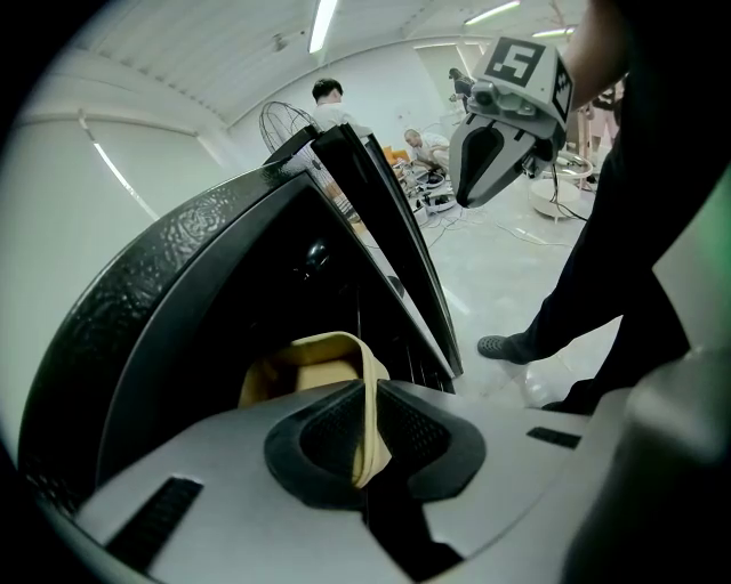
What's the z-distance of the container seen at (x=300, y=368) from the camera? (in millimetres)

Around 178 millimetres.

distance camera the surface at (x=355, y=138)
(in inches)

Around 5.6 inches.

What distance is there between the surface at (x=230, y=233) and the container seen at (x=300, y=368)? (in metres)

It's about 0.161 metres.

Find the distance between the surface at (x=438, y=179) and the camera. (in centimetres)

Looks like 207.9 centimetres.

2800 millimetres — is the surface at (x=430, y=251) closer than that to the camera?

Yep.

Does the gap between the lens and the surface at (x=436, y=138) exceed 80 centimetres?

Yep.

